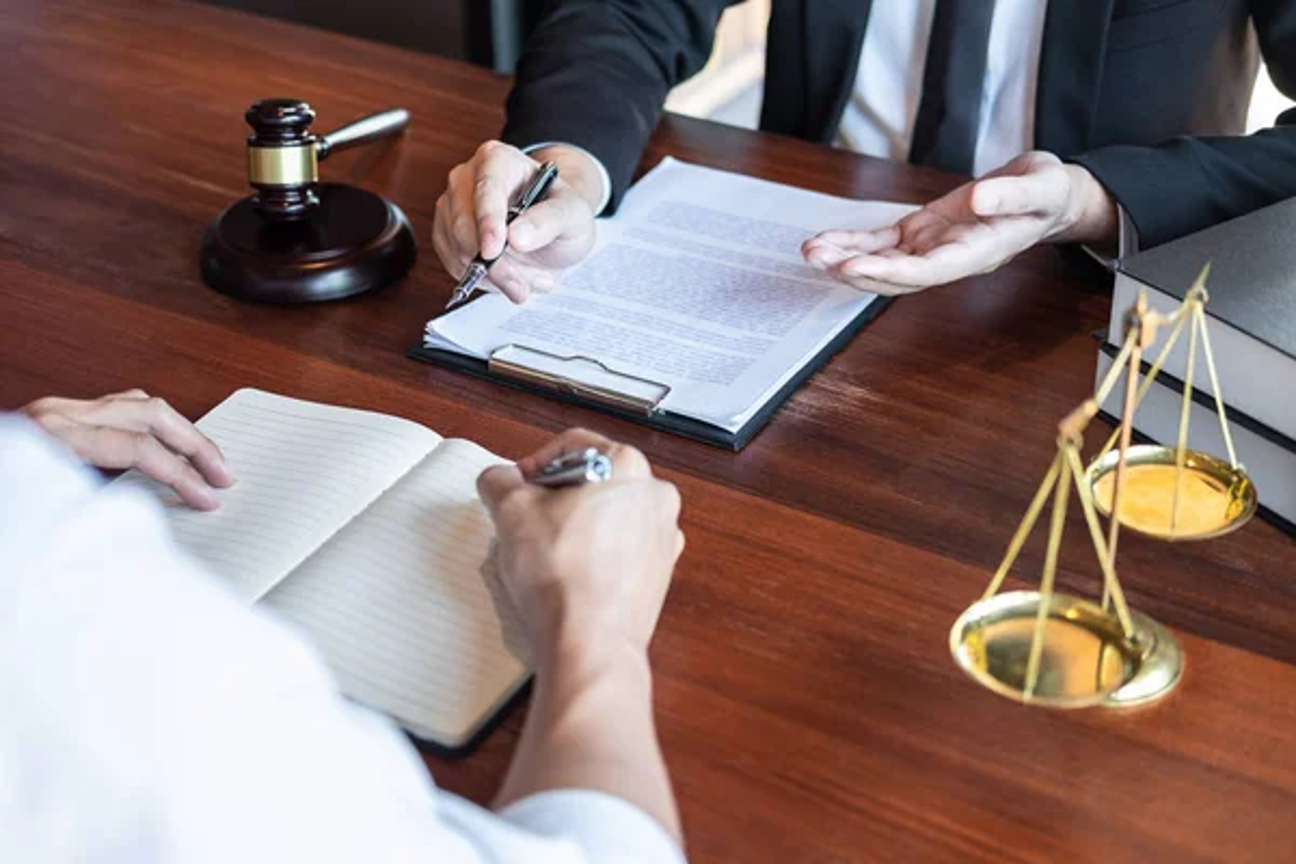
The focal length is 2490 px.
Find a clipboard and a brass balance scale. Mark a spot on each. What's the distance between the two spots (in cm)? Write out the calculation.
Clipboard: pixel (627, 387), depth ≈ 135.8 cm
Brass balance scale: pixel (1141, 504), depth ≈ 118.9 cm
Offset in the image plane ≈ 25.4 cm
Depth offset = 135.8 - 118.9 = 16.9 cm
Straight-line distance = √(offset in the image plane² + depth offset²) = √(25.4² + 16.9²) = 30.5 cm
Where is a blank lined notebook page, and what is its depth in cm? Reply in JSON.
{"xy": [288, 482], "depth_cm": 126.2}
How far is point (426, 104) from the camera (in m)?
1.780
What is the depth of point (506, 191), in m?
1.473
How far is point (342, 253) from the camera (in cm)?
147.7
